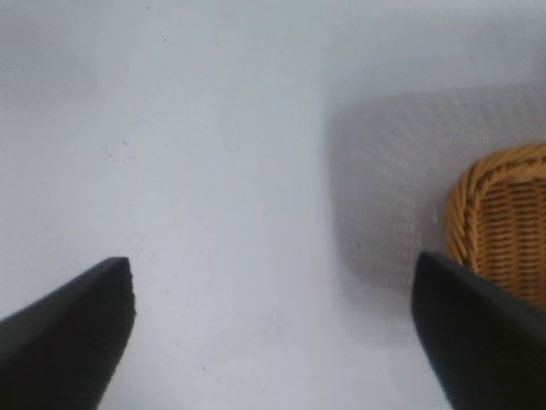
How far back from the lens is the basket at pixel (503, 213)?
32.6 cm

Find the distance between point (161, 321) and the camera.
34.0 cm

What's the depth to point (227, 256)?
33.6 cm

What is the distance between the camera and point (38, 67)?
31.1 cm

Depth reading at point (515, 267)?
33.5 cm

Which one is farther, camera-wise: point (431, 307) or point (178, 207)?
Point (178, 207)

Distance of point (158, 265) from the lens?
33.4 cm

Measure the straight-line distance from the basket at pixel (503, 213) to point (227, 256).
20.8 cm

